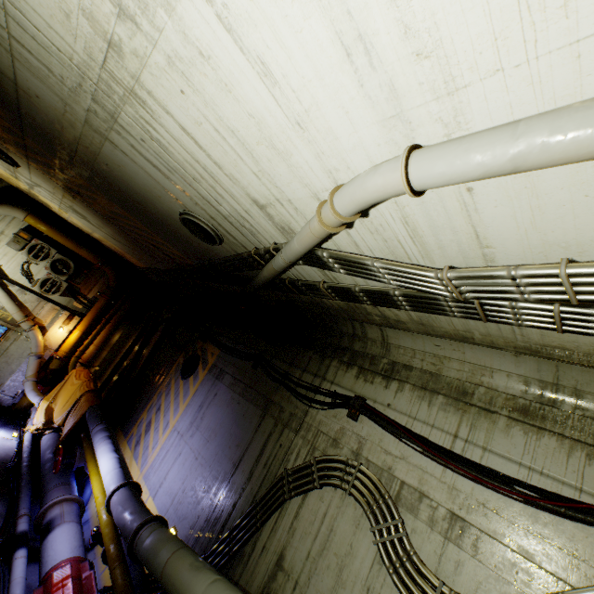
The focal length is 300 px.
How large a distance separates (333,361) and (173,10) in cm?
523

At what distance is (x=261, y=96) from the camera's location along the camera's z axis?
86.4 inches

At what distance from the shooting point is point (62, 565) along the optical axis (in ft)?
18.5

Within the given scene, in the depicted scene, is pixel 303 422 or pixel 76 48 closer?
pixel 76 48

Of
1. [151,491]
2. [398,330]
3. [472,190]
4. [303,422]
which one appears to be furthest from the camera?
[151,491]

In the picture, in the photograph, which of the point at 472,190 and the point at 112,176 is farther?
the point at 112,176

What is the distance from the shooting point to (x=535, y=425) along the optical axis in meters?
3.47

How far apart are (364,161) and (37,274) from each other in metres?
14.6

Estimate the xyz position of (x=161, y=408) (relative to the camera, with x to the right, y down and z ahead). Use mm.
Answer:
(-4045, 3327, 8836)

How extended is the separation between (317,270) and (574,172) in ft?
9.92

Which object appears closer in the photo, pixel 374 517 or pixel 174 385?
pixel 374 517

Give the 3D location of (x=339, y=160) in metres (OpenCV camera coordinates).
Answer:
(0.33, -1.08, 2.35)

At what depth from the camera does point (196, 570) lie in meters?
3.86

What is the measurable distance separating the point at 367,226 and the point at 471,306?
4.45 feet

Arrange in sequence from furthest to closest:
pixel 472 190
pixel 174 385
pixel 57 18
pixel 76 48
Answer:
pixel 174 385
pixel 76 48
pixel 57 18
pixel 472 190

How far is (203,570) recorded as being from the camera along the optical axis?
3846 millimetres

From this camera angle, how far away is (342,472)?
4477 millimetres

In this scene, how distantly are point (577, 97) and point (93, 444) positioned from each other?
33.5 ft

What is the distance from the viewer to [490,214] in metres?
2.11

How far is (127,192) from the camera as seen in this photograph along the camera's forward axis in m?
5.50

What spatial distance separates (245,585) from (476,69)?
21.2 feet

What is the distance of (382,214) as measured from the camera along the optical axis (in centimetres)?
266

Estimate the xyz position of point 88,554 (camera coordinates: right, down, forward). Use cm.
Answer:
(-488, 604, 696)
